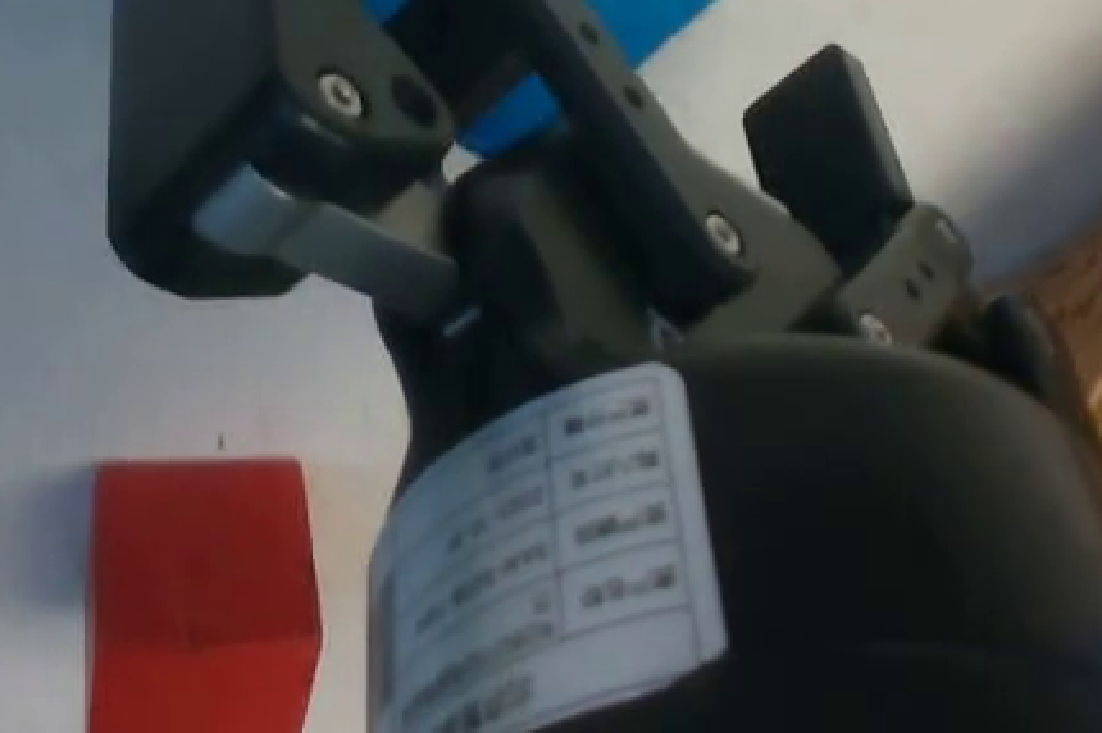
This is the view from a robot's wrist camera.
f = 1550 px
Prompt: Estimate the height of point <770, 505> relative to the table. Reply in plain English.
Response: Point <770, 505> is 18 centimetres above the table.

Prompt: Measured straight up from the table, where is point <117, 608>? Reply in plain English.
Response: Point <117, 608> is 4 centimetres above the table.

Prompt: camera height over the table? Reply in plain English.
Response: The lens's height over the table is 24 centimetres.

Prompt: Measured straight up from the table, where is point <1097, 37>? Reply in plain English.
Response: Relative to the table, the height of point <1097, 37> is 0 centimetres.

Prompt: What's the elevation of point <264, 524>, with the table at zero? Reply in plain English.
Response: Relative to the table, the height of point <264, 524> is 2 centimetres.

